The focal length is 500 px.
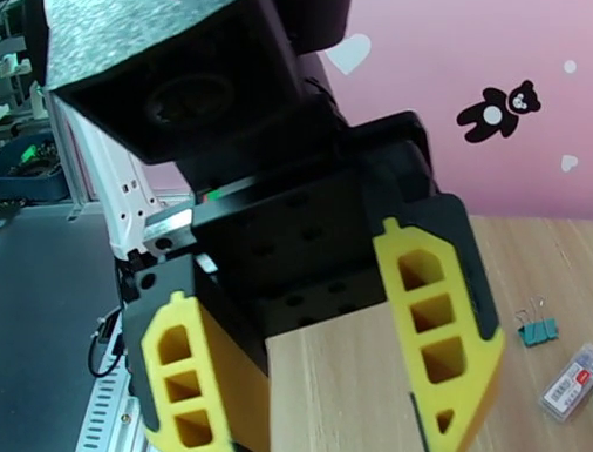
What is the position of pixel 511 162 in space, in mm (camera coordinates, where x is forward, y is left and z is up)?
(803, -373, 119)

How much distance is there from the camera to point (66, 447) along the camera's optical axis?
458 millimetres

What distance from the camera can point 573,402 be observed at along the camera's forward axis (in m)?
0.468

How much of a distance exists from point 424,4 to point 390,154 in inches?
25.00

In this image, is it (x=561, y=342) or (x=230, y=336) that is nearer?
(x=230, y=336)

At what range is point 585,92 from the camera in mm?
717

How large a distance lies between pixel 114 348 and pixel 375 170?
0.525 meters

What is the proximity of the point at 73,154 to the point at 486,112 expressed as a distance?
0.705 metres

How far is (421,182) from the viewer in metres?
0.134

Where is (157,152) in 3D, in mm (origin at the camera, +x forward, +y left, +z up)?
(101, 29, 16)

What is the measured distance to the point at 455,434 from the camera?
10.2 centimetres

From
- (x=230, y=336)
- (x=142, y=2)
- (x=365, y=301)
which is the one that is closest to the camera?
(x=142, y=2)

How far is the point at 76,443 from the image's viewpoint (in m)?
0.464

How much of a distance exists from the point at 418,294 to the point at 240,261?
62 mm

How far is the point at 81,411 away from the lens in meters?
0.497

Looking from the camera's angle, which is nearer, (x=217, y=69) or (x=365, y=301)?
(x=217, y=69)

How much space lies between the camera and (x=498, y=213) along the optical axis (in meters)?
0.864

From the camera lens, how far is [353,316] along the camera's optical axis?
0.609 m

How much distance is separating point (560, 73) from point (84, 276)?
82.0 centimetres

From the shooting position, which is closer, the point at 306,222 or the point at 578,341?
the point at 306,222

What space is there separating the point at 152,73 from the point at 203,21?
14 millimetres

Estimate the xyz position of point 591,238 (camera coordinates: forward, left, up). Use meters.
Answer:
(0.733, -0.502, -0.009)

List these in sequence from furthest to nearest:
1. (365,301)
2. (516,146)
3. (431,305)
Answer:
(516,146)
(365,301)
(431,305)
